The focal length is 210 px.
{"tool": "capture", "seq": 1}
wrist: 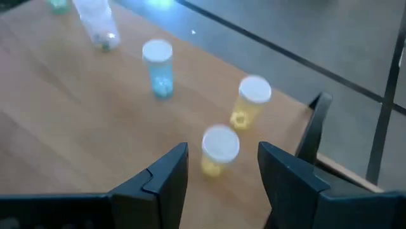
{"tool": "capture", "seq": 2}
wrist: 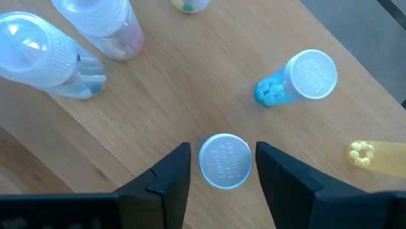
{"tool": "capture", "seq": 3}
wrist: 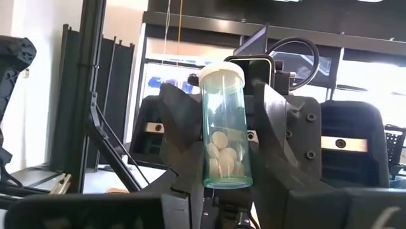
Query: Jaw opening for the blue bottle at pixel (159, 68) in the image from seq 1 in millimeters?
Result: Just about 22 millimeters.
